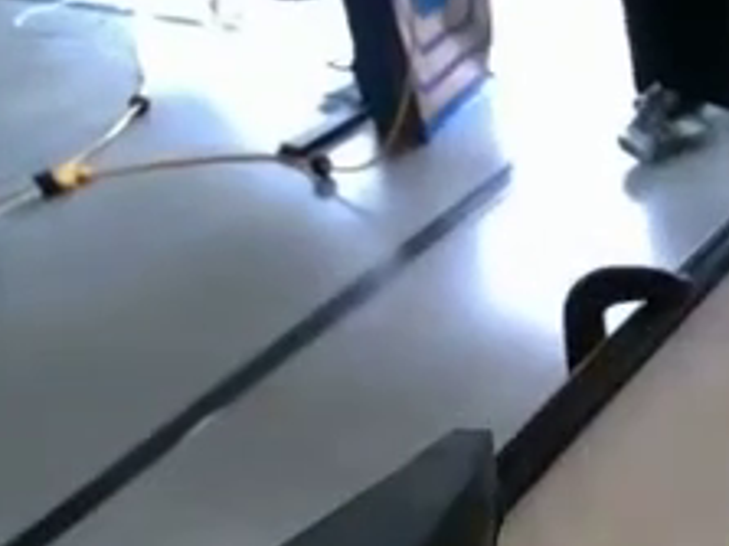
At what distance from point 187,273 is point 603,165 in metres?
1.11

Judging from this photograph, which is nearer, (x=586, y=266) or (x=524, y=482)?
(x=524, y=482)

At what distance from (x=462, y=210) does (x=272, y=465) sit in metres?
0.97

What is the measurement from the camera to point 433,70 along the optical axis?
3.17 m

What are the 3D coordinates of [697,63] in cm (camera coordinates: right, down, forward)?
(84.1, -53.1, 258.2)

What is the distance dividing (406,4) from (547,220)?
2.637 feet

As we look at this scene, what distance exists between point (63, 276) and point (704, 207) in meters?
1.62

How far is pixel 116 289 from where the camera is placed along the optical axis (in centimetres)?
275.7

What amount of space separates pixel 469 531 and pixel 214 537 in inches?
74.80

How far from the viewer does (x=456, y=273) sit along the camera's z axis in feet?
8.27

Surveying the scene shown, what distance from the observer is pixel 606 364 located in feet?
2.03

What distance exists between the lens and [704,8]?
242.3 cm

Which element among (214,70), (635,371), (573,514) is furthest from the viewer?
(214,70)

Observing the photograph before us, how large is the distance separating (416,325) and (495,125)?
102.0 cm

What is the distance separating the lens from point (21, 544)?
6.608 feet

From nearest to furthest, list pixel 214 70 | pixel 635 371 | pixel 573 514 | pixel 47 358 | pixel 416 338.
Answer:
pixel 573 514
pixel 635 371
pixel 416 338
pixel 47 358
pixel 214 70

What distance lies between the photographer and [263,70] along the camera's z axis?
3.87 metres

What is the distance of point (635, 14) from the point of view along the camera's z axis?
8.620 feet

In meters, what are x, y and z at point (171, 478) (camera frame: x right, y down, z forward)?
(-0.348, 0.389, 2.088)

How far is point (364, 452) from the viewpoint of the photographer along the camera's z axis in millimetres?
2036

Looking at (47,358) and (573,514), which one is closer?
(573,514)

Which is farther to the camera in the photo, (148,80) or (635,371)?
(148,80)

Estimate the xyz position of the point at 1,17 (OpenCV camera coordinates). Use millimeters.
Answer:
(-1493, -1078, 4911)
